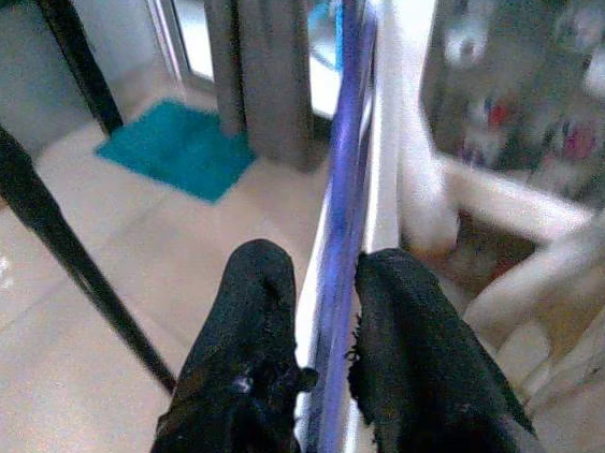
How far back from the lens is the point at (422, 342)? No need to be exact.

approximately 0.07 m

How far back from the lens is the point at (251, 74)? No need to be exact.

approximately 0.92 m

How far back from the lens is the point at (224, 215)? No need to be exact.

approximately 1.02 m

